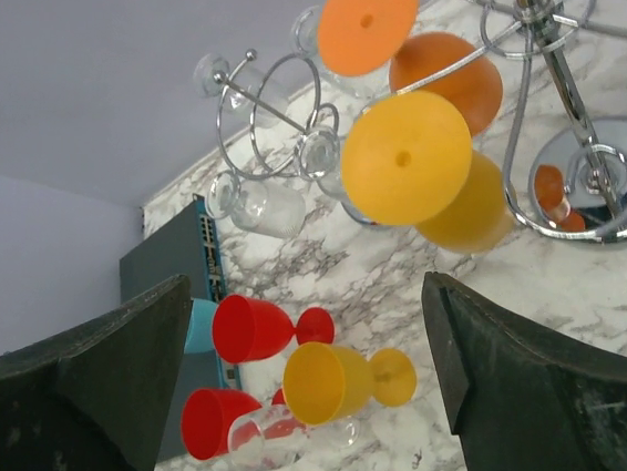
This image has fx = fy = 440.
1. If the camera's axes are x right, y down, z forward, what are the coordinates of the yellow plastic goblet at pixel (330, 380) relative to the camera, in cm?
(0.6, 17.1, 48.6)
